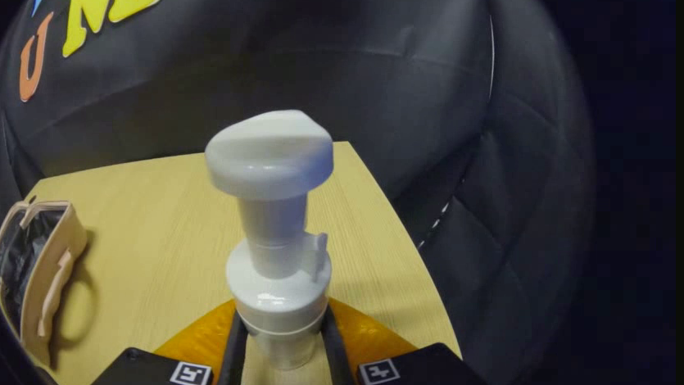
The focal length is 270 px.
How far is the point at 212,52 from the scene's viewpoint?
18.05 inches

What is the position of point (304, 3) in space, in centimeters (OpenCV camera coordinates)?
(-4.7, -45.2, 43.5)

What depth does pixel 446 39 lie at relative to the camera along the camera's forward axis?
542mm

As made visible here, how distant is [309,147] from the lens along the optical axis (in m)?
0.068

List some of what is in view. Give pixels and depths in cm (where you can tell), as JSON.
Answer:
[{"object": "white pump bottle", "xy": [276, 244], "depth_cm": 8.0}, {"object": "yellow wooden table", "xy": [168, 237], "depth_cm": 31.8}, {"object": "open suitcase", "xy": [36, 273]}]

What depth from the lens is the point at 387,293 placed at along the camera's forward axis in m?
0.287

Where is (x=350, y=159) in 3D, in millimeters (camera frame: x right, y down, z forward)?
(18, -76, 540)

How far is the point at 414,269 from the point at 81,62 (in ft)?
2.727

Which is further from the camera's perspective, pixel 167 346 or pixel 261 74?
pixel 261 74

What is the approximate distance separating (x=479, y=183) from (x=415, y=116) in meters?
0.309

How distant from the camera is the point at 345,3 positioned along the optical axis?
453 millimetres

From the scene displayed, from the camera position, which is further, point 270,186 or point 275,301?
point 275,301

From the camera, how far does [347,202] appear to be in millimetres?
421

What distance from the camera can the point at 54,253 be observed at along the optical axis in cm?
18.6

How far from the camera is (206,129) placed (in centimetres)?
57.1

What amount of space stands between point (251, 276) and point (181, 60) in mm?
594

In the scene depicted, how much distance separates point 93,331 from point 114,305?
0.169 feet

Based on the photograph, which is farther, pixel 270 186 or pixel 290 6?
pixel 290 6
